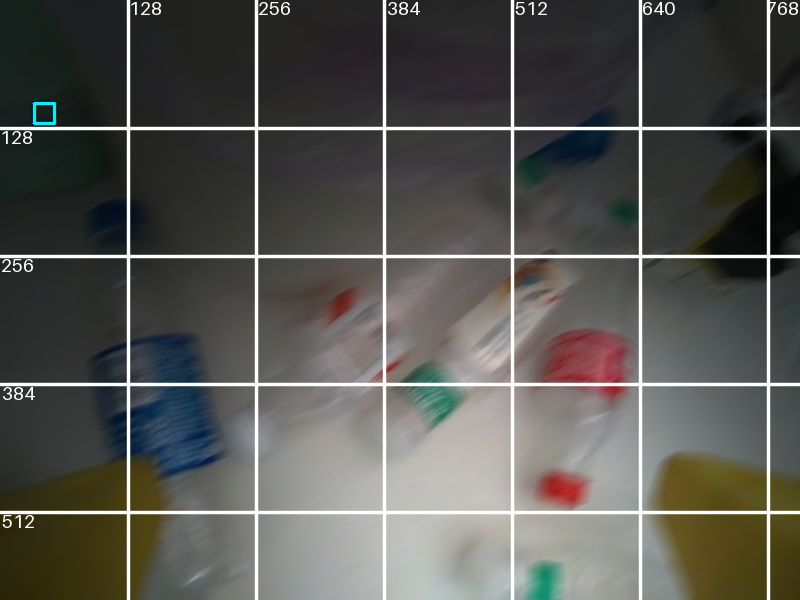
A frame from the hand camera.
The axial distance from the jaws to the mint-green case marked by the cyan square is 21.6cm.
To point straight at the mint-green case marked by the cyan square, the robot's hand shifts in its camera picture up.
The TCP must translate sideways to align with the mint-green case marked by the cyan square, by 20.0cm to the left.
